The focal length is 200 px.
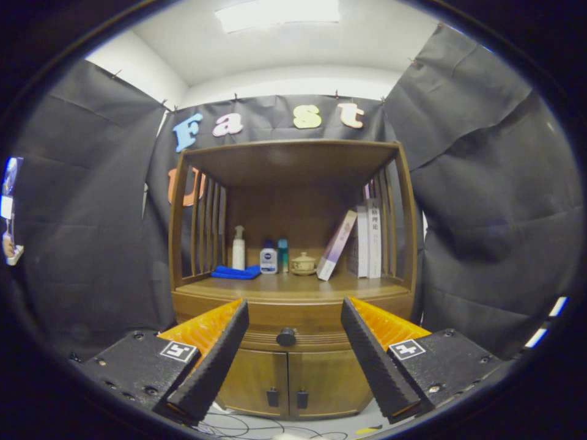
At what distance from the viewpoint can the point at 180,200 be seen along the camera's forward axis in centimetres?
41.4

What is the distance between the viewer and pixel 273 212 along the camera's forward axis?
2.356 ft

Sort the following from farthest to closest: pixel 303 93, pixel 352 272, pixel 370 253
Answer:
pixel 303 93 > pixel 352 272 > pixel 370 253

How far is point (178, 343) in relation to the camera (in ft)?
0.210

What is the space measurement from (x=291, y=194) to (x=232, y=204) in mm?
232

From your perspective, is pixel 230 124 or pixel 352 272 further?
pixel 230 124

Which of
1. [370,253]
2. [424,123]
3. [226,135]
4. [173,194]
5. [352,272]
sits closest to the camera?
[173,194]

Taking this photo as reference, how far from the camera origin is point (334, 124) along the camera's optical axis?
1.163m

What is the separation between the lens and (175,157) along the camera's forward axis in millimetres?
1129

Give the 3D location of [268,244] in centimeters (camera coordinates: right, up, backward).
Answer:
(-8.7, -9.7, -66.8)

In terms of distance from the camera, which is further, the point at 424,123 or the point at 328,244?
the point at 424,123

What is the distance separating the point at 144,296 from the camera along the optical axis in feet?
2.718

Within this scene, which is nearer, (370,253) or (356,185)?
(370,253)

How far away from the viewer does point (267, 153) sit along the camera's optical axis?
0.452m

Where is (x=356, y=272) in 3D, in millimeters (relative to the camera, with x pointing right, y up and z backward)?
(185, -177, -544)

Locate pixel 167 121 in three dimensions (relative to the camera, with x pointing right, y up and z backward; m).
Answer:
(-1.022, 0.922, -1.135)

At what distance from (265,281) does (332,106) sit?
1.404 meters

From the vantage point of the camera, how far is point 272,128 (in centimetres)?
118.1

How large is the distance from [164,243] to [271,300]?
40.38 inches

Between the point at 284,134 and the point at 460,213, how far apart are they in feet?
3.699

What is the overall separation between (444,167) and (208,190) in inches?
39.62

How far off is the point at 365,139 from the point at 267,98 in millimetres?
847

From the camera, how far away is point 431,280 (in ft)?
2.535
